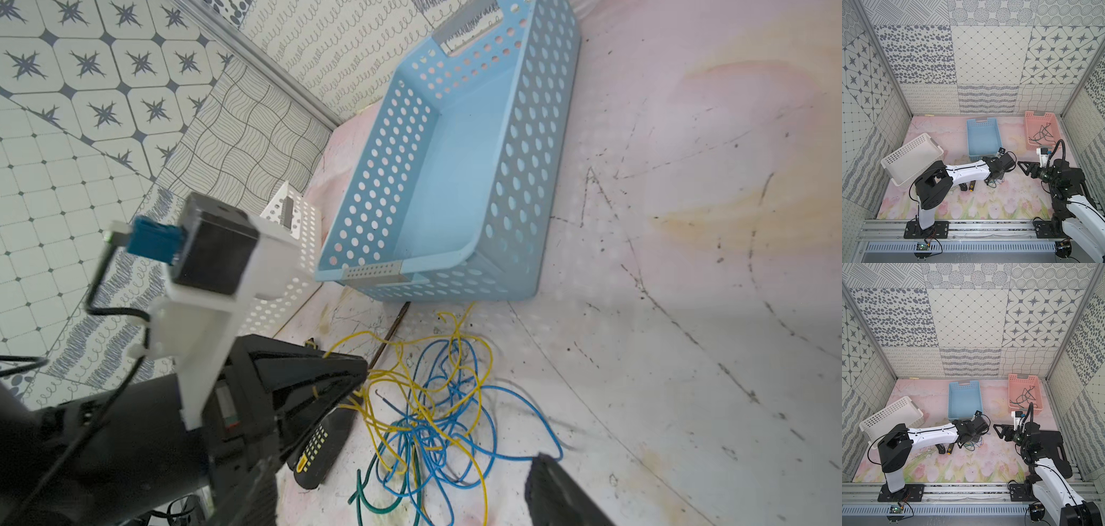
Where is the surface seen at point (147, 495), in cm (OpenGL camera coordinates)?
(-12.2, -9.6, -14.9)

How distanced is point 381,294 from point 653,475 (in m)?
0.25

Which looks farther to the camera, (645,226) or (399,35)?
(399,35)

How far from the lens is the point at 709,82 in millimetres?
250

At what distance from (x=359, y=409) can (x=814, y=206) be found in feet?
1.06

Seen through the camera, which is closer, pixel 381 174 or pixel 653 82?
pixel 653 82

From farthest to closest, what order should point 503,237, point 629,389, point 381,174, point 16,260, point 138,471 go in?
point 16,260 > point 381,174 > point 503,237 > point 629,389 > point 138,471

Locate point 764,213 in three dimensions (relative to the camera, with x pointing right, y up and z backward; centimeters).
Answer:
(17.6, 2.4, -19.6)

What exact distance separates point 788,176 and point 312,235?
0.54 metres

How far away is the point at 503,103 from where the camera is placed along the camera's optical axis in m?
0.40

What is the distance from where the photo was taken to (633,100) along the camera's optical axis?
28.6 cm

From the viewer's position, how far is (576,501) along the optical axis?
2.99 inches

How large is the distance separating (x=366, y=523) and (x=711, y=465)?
0.769 feet

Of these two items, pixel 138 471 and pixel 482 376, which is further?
pixel 482 376

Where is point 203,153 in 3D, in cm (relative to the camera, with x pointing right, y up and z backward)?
(-45.1, 20.9, -71.6)

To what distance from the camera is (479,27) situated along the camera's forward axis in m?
0.40

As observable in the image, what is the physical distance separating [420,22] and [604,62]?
361mm

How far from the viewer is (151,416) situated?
156mm

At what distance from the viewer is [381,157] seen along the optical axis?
425 mm

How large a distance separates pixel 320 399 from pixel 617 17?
393 mm

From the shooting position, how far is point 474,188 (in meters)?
0.37

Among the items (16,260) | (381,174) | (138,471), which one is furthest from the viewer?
(16,260)

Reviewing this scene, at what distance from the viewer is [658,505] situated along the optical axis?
0.17m
